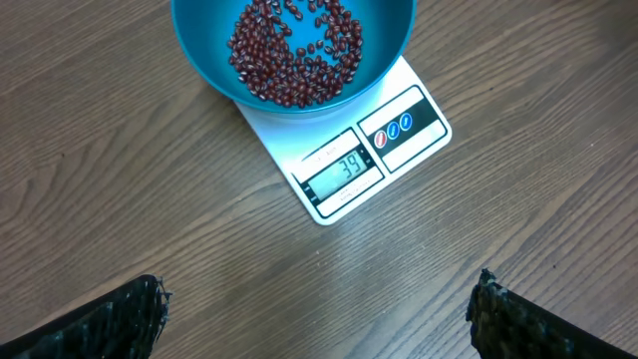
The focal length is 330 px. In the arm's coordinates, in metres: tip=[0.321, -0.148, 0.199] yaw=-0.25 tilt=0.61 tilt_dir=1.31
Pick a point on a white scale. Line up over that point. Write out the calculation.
White scale: at (344, 149)
Where the gripper would land: (317, 251)
Gap right in the image ≈ 0.023 m
Gap up in the image ≈ 0.091 m
Image right, in the arm's axes = (cos(yaw), sin(yaw)) = (cos(-0.25), sin(-0.25)) = (0.969, -0.247)
Image up, in the arm's axes = (-sin(yaw), cos(yaw)) = (0.247, 0.969)
Move = gap right × image right + gap up × image up = 0.023 × (0.969, -0.247) + 0.091 × (0.247, 0.969) = (0.045, 0.082) m
Target = tip + move = (0.321, -0.148) + (0.045, 0.082) = (0.366, -0.066) m
Distance to move = √(0.045² + 0.082²) = 0.094 m
Already lined up (within 0.02 m)? 0.094 ≥ 0.02, so no
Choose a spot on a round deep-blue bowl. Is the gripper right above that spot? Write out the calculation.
Round deep-blue bowl: at (204, 18)
Where the gripper would land: (317, 251)
Gap right in the image ≈ -0.088 m
Gap up in the image ≈ 0.181 m
Image right, in the arm's axes = (cos(yaw), sin(yaw)) = (cos(-0.25), sin(-0.25)) = (0.969, -0.247)
Image up, in the arm's axes = (-sin(yaw), cos(yaw)) = (0.247, 0.969)
Move = gap right × image right + gap up × image up = -0.088 × (0.969, -0.247) + 0.181 × (0.247, 0.969) = (-0.041, 0.197) m
Target = tip + move = (0.321, -0.148) + (-0.041, 0.197) = (0.280, 0.049) m
Distance to move = √((-0.041)² + 0.197²) = 0.201 m
Lined up (within 0.02 m)? 0.201 ≥ 0.02, so no
